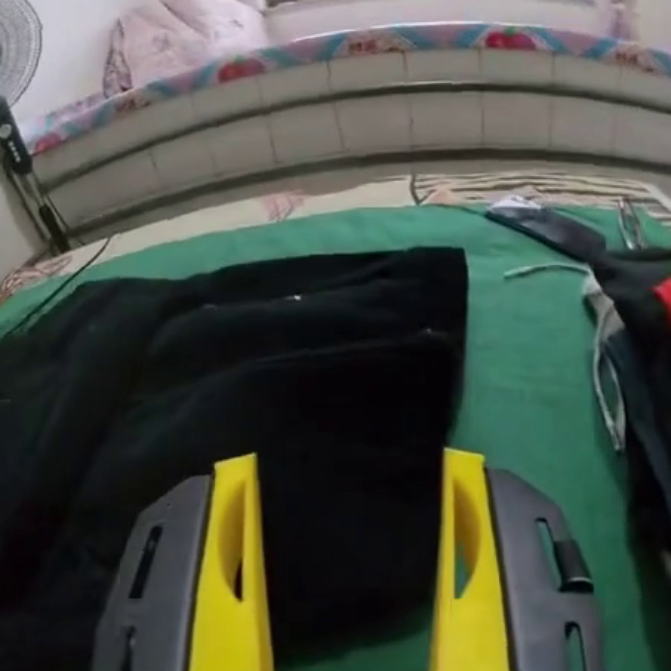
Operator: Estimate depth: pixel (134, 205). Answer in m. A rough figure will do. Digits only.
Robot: 1.69
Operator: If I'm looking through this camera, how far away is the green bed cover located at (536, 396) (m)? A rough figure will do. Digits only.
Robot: 0.39
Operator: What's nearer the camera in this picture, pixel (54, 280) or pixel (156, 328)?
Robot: pixel (156, 328)
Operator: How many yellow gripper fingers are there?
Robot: Two
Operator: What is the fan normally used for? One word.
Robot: Cooling
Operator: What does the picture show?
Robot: A gripper with yellow fingers is held over a black garment spread on a green cloth, with other dark clothing to the right and a fan at the upper left.
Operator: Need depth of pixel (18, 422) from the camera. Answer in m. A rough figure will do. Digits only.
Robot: 0.48
